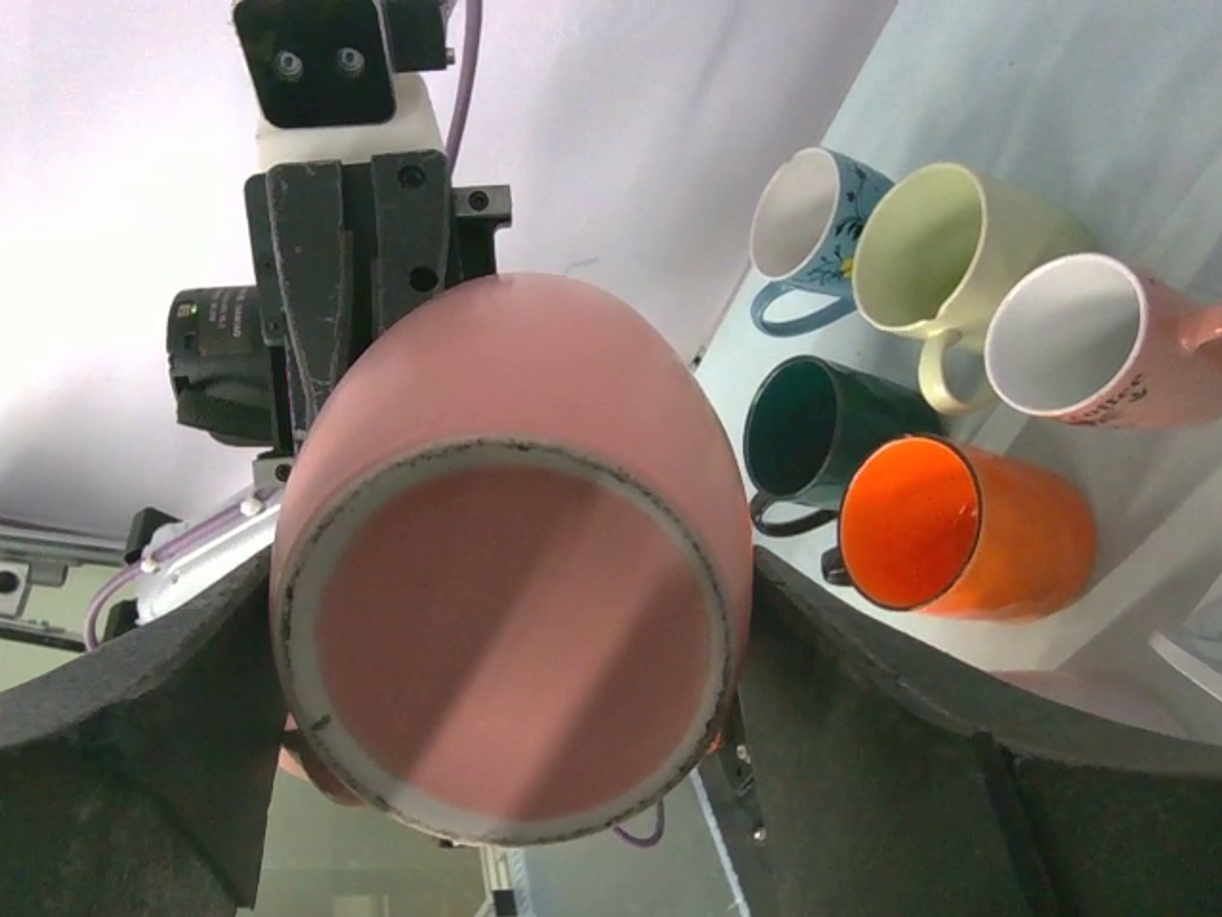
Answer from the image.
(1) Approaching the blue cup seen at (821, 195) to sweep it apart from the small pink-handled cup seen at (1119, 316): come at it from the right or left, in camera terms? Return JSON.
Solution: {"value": "right"}
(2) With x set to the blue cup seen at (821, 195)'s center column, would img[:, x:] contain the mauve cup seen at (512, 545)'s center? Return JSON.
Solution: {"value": "no"}
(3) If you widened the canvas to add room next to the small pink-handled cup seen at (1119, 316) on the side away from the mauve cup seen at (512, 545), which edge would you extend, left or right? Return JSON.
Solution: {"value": "right"}
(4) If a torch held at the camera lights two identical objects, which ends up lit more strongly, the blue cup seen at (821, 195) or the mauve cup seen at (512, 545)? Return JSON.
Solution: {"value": "the mauve cup"}
